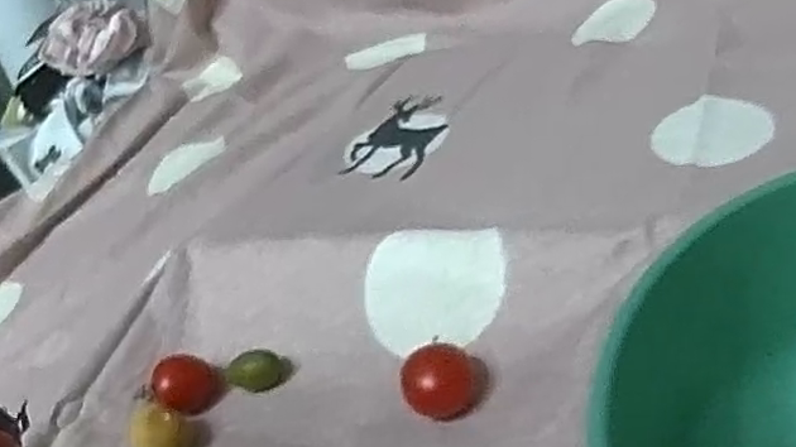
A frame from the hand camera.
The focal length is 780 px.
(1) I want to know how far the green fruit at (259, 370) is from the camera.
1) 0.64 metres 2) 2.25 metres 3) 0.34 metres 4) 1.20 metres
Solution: 3)
